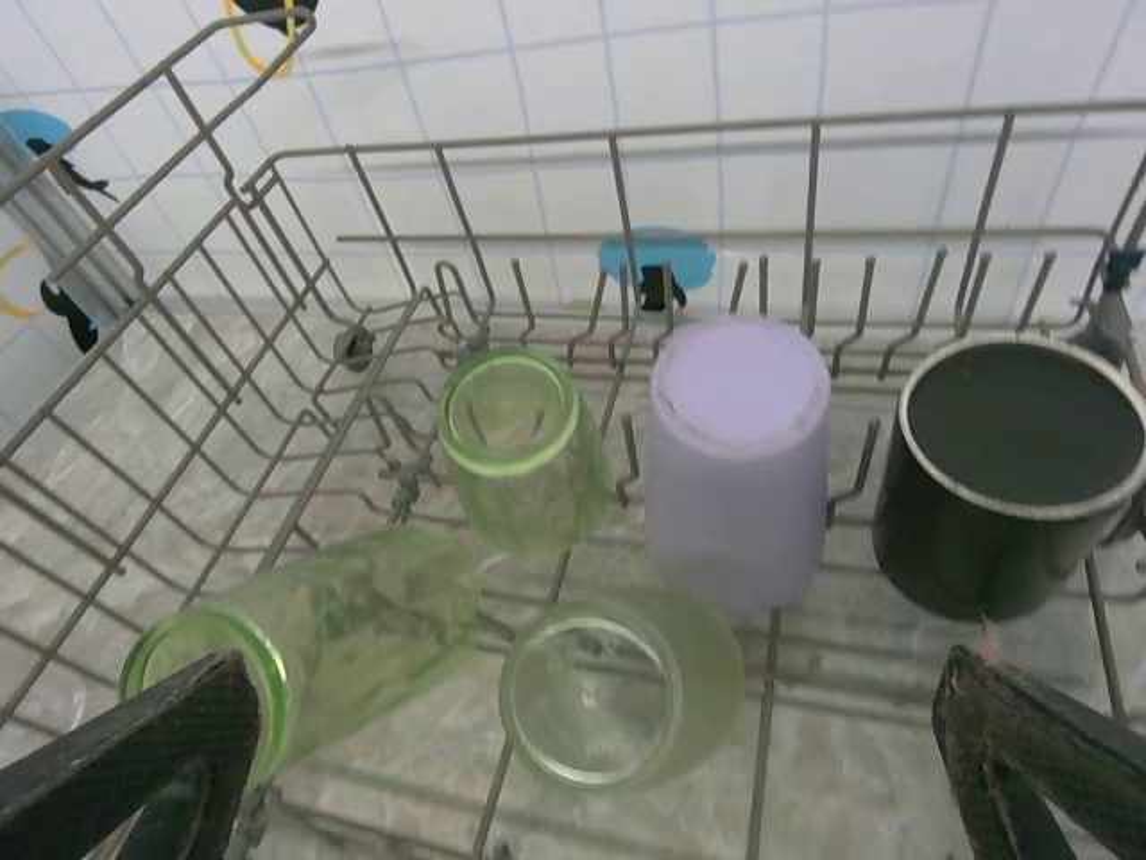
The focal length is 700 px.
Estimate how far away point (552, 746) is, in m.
0.210
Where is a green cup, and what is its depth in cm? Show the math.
Pixel: (527, 457)
Edges: (452, 480), (593, 423)
Size in the image = √((593 - 452)² + (480 - 423)²) = 152 px
Real size ≈ 6.8 cm
Distance = focal length × real size / size in the image = 700 × 6.8 / 152 = 31.3 cm
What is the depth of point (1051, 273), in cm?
44.5
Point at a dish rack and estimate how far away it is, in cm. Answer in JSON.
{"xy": [140, 447], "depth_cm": 54.9}
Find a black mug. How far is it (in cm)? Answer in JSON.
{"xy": [1016, 457], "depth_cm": 23.6}
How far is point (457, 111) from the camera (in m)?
0.479
